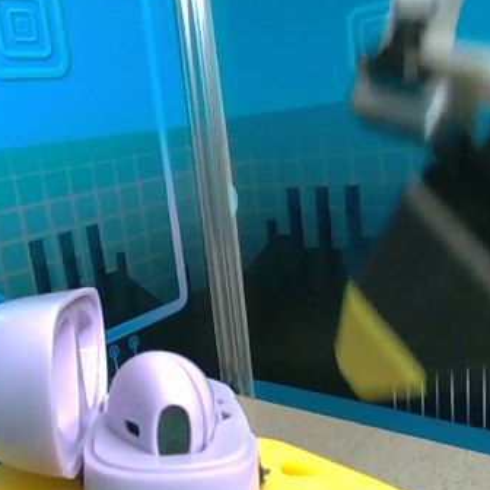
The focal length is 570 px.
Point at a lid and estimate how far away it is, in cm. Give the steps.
Position in the image: (29, 358)
Edge pixels: (28, 298), (28, 470)
Size in pixels = 470 - 298 = 172 px
True size ~ 2.0 cm
Depth = focal length * true size / size in pixels = 570 * 2.0 / 172 = 6.6 cm
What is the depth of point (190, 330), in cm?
86.3
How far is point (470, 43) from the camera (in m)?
0.598
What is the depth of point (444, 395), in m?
0.713
